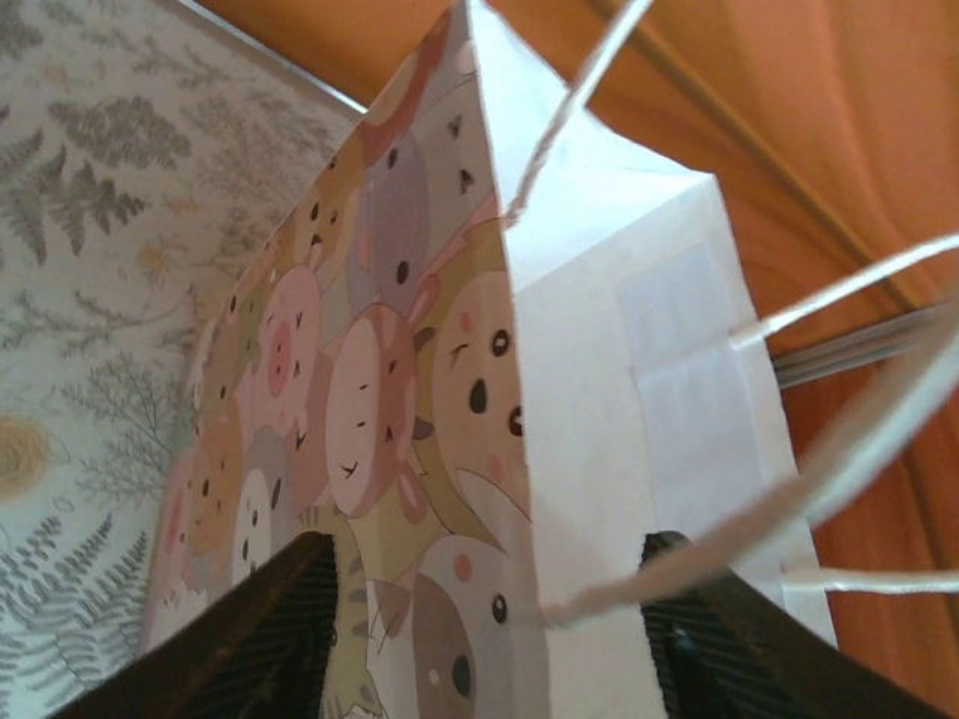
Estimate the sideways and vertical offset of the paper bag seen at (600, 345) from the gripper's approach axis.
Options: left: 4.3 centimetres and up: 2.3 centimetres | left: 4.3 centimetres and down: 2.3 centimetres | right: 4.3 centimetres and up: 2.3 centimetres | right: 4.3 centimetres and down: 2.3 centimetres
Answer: right: 4.3 centimetres and down: 2.3 centimetres
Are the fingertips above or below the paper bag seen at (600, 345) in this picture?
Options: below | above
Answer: below
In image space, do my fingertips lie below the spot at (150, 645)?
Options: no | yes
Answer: no
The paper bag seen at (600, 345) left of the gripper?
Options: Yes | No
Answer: No
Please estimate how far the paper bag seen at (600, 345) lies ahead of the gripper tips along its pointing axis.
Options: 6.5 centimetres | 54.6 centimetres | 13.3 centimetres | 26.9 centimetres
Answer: 13.3 centimetres
